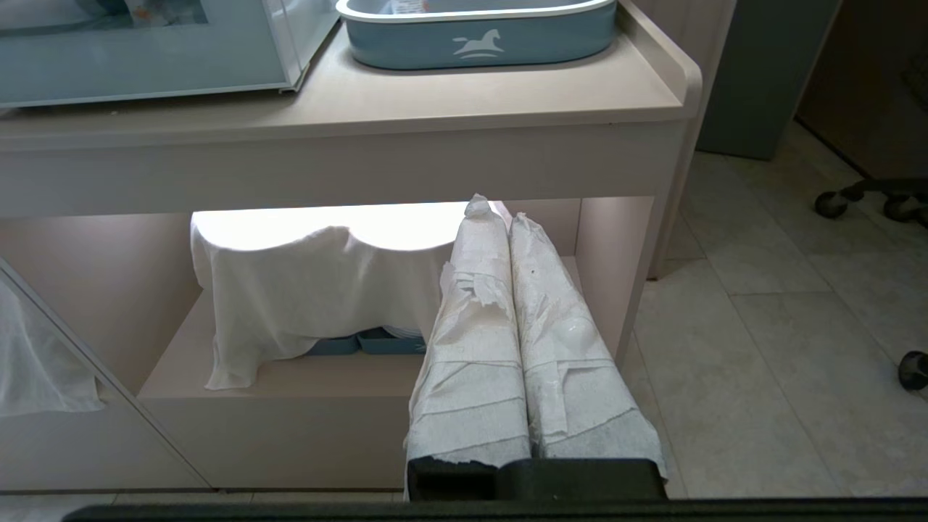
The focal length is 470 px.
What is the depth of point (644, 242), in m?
0.561
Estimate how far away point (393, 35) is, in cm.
53.0
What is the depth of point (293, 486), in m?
1.037
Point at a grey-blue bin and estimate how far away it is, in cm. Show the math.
Pixel: (507, 31)
Edge pixels: (349, 34), (614, 34)
Apparent size = 614 - 349 = 265 px
Real size: about 31.3 cm
Distance from the camera = focal length * real size / apparent size = 470 * 31.3 / 265 = 55.5 cm
